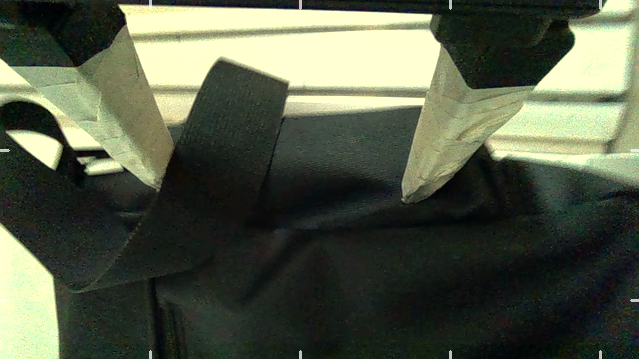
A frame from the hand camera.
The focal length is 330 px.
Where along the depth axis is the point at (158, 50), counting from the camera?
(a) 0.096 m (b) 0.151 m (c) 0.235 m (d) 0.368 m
c

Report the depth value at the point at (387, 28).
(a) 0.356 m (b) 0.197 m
b

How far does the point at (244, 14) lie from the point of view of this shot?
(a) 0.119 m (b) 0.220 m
b

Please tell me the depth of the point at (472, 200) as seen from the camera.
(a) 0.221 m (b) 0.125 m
b

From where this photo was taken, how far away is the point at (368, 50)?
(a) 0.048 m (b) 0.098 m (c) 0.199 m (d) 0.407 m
c

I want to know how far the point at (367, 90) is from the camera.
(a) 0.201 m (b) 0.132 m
a

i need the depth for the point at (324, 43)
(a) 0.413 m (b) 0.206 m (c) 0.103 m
b

